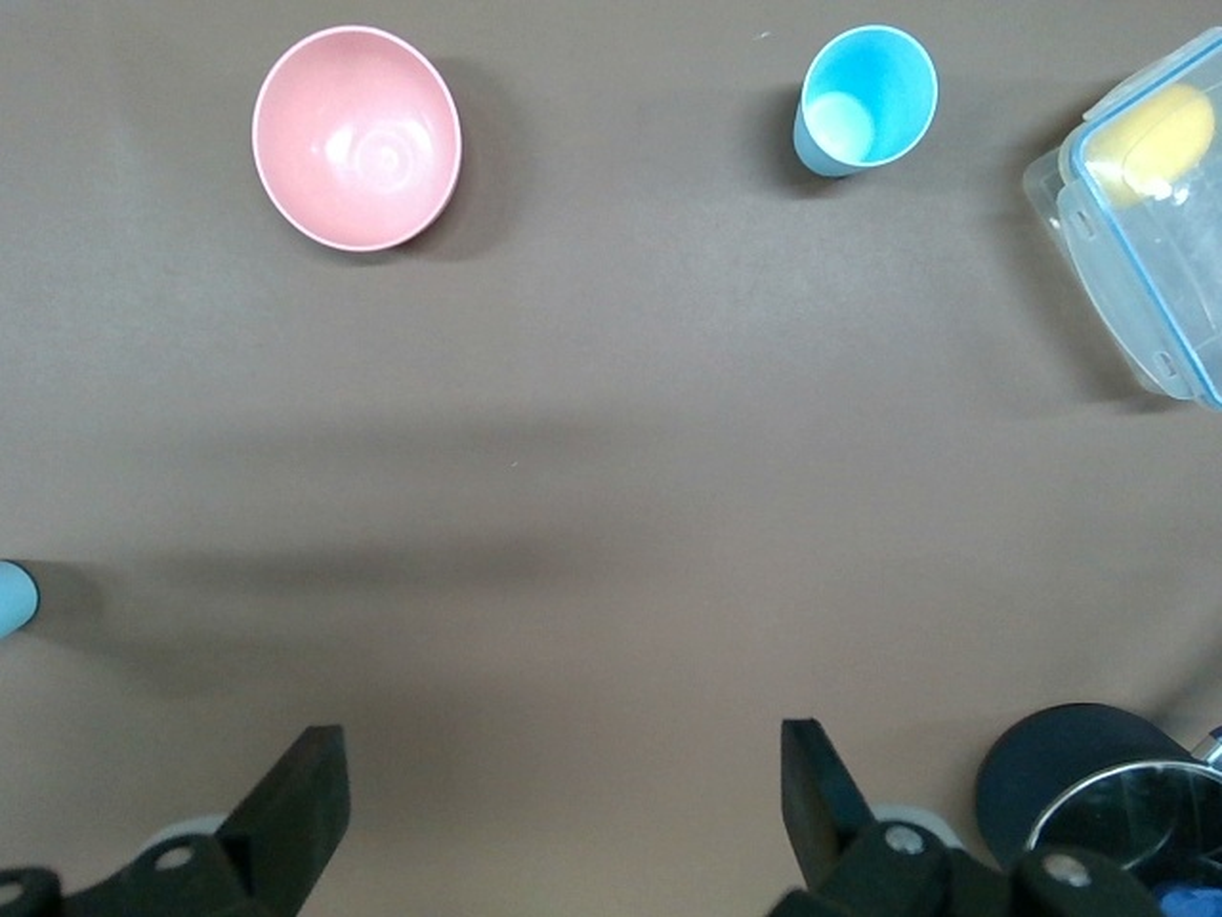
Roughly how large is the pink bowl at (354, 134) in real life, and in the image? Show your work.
Real size ≈ 13.4 cm
Edge pixels: (282, 213), (431, 65)
Size in pixels = √((431 - 282)² + (213 - 65)²) = 210 px
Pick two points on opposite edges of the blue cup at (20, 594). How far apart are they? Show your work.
Real size ≈ 4.7 cm
Edge pixels: (20, 566), (20, 627)
Size in pixels = 627 - 566 = 61 px
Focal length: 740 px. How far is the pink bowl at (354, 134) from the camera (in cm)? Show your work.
Distance = focal length · real size / size in pixels = 740 · 13.4 / 210 = 47.2 cm
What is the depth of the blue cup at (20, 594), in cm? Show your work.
Distance = focal length · real size / size in pixels = 740 · 4.7 / 61 = 57.0 cm
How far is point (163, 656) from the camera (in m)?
0.59
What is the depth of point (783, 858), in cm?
59.2
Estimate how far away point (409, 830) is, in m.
0.60
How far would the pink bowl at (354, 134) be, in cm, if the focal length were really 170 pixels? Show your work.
Distance = focal length · real size / size in pixels = 170 · 13.4 / 210 = 10.8 cm
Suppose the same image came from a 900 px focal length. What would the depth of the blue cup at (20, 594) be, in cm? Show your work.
Distance = focal length · real size / size in pixels = 900 · 4.7 / 61 = 69.3 cm
